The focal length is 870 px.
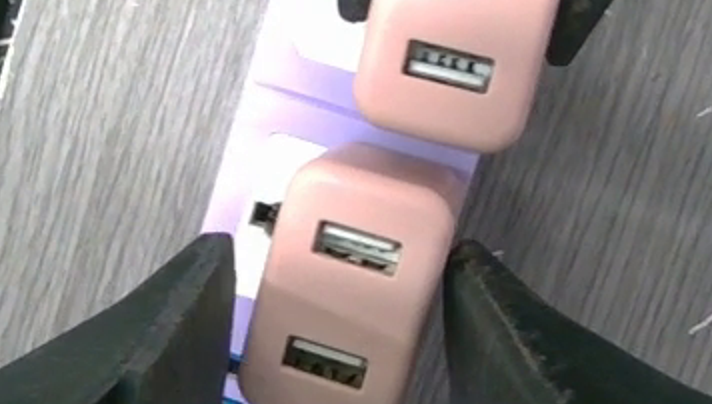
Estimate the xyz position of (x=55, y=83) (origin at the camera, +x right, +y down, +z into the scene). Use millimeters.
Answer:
(-71, -28, 201)

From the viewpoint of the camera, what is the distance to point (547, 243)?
7.99 inches

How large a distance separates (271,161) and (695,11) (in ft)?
0.35

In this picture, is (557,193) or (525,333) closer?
(525,333)

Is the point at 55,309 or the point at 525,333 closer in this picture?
the point at 525,333

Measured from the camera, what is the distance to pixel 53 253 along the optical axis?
0.680ft

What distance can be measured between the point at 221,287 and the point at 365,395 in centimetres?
2.7

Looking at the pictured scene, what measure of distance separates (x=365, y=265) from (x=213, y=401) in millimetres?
29

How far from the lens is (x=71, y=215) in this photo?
0.675ft

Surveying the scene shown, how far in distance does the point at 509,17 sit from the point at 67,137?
0.12 metres

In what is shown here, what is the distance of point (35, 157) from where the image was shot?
204 mm

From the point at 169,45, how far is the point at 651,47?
111 mm

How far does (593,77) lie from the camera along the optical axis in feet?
0.65

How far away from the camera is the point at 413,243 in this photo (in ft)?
0.41

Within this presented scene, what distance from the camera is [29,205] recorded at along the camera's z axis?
0.21 meters

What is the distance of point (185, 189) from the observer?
20.4cm

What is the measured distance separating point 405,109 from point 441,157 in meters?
0.02

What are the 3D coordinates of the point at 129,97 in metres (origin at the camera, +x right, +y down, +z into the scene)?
(-0.053, -0.025, 0.201)

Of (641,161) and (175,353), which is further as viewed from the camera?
(641,161)

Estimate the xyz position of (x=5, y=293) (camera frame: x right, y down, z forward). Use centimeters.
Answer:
(-8.5, 2.2, 20.9)

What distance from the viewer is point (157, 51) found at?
19.9 cm
